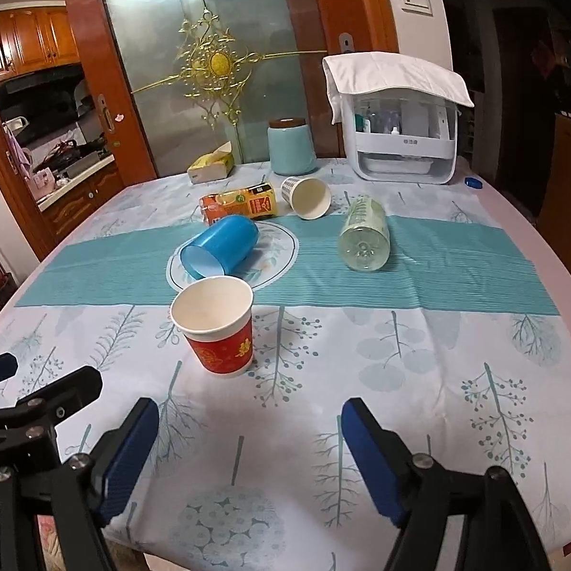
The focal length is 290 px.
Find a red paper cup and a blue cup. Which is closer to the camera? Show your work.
Red paper cup: pixel (213, 310), depth ~ 25.8 cm
Blue cup: pixel (215, 251), depth ~ 34.7 cm
Compare the depths: 25.8 < 34.7
Answer: red paper cup
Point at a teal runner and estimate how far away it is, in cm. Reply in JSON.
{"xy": [443, 264], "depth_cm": 33.2}
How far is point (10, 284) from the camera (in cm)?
113.9
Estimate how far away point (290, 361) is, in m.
0.281
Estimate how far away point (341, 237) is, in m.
0.330
